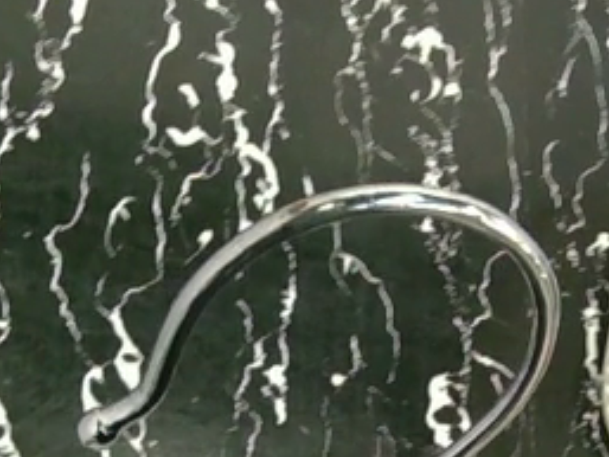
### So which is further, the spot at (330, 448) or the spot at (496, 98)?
The spot at (496, 98)

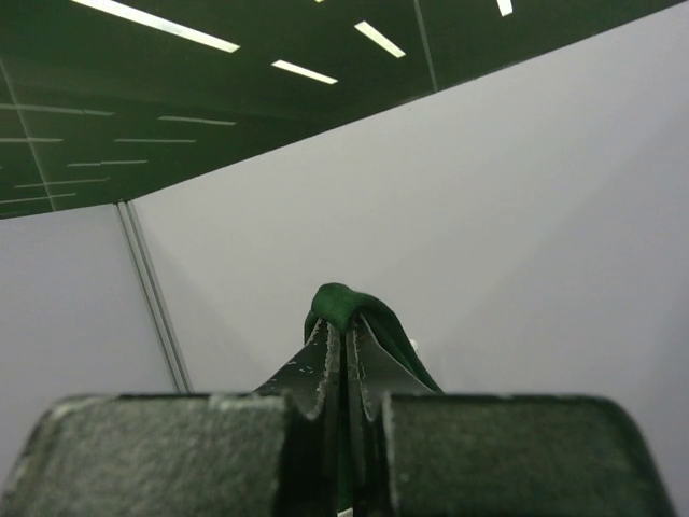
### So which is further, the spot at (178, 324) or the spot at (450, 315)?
The spot at (178, 324)

